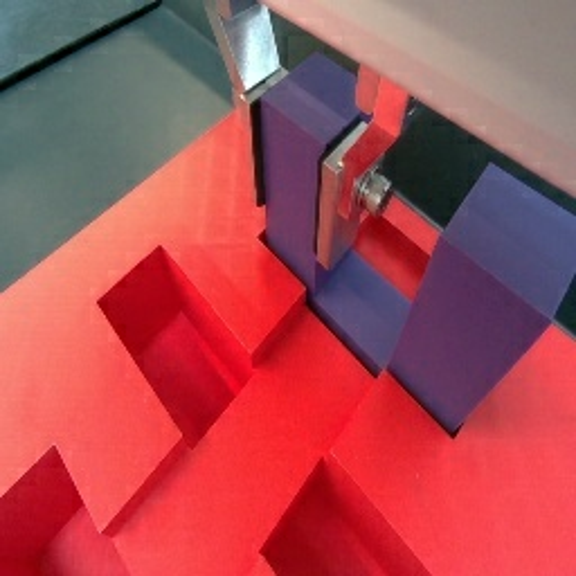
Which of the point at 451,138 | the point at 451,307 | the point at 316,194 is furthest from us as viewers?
the point at 451,138

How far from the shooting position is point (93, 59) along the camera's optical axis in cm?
32.2

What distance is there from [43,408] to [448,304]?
0.476ft

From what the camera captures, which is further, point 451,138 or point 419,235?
point 451,138

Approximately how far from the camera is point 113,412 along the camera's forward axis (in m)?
0.130

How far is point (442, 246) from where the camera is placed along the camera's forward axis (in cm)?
9.8

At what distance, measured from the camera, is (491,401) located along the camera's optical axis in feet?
0.443

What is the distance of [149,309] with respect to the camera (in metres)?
0.179

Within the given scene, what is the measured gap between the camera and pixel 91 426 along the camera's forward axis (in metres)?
0.128

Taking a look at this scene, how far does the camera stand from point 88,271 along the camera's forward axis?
157 millimetres

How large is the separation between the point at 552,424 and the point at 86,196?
283 mm

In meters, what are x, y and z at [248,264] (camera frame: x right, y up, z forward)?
(-0.015, 0.008, 0.161)

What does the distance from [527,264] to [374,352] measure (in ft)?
0.233

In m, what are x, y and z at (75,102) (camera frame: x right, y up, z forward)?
(-0.175, 0.118, 0.294)

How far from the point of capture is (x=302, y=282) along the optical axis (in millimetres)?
164

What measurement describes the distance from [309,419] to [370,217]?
3.25 inches

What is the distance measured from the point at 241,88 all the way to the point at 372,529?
0.134 metres

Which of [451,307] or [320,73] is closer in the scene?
[451,307]

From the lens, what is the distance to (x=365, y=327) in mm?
159

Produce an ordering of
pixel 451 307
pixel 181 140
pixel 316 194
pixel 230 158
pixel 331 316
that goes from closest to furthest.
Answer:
pixel 451 307, pixel 316 194, pixel 331 316, pixel 230 158, pixel 181 140

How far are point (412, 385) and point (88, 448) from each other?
0.122 meters

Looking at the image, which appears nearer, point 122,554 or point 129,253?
point 122,554

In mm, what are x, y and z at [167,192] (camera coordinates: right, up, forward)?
(-58, 36, 179)
